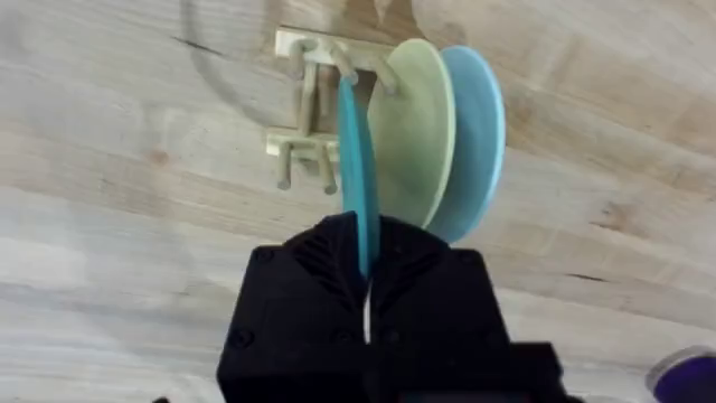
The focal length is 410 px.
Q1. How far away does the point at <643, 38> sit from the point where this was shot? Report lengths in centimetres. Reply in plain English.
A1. The point at <643, 38> lies at roughly 29.2 cm from the camera.

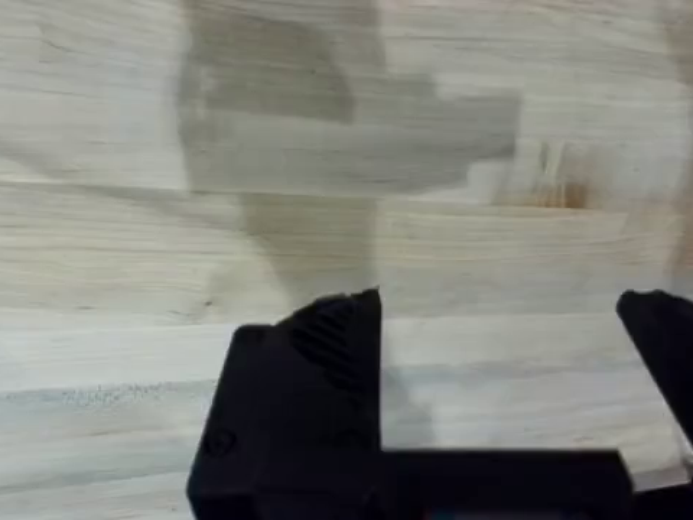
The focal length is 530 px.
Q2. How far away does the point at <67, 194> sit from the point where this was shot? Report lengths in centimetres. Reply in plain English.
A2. The point at <67, 194> lies at roughly 28.4 cm from the camera.

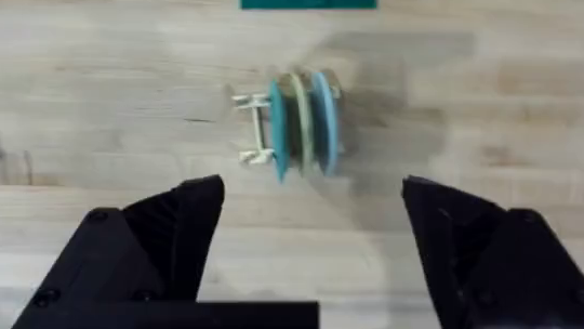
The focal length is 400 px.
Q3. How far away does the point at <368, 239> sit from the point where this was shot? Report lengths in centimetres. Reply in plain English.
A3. The point at <368, 239> lies at roughly 50.7 cm from the camera.

